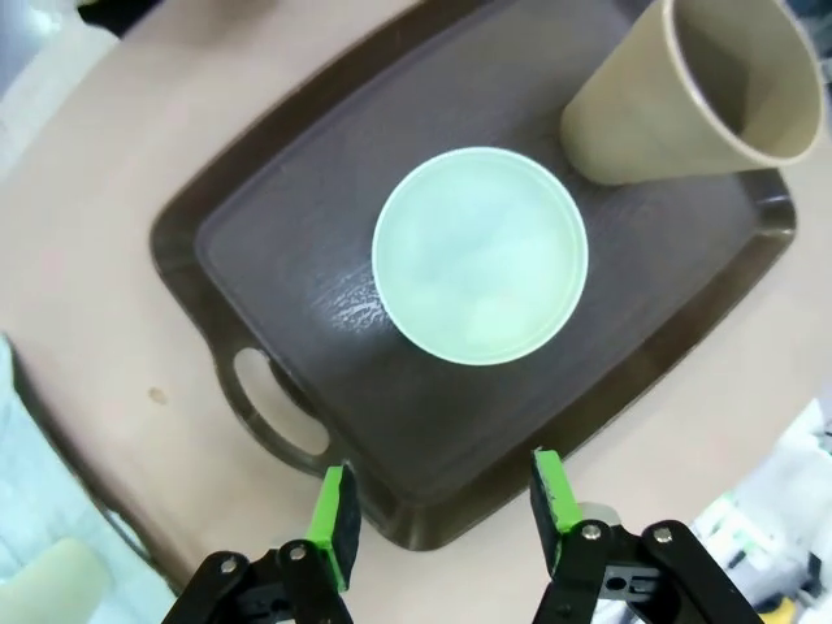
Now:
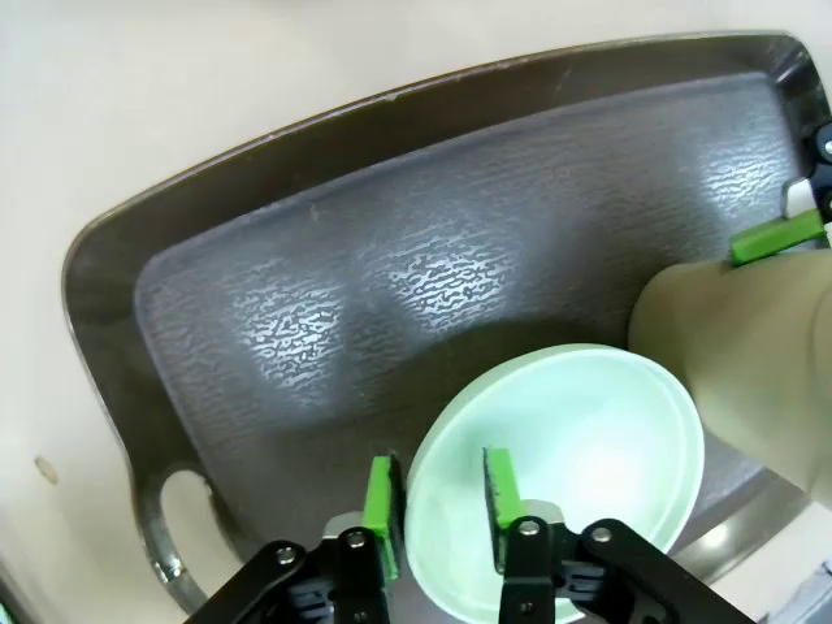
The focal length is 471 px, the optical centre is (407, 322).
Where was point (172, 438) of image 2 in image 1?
[233, 324]
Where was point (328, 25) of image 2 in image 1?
[251, 57]
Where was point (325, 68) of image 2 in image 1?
[257, 82]
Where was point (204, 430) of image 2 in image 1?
[252, 312]
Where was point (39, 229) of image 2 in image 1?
[123, 228]
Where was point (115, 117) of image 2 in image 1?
[149, 152]
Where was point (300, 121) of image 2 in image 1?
[254, 116]
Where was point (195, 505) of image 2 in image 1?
[258, 367]
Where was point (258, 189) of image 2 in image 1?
[242, 161]
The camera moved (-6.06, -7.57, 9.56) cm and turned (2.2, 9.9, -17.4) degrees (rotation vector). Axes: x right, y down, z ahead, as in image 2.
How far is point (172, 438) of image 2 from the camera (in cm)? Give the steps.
Same point in image 1: (233, 324)
Lens distortion: too large to triangulate
Estimated depth ≈ 17.1 cm
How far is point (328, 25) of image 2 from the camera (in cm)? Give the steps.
Same point in image 1: (251, 57)
Lens distortion: too large to triangulate
Estimated depth ≈ 16.1 cm
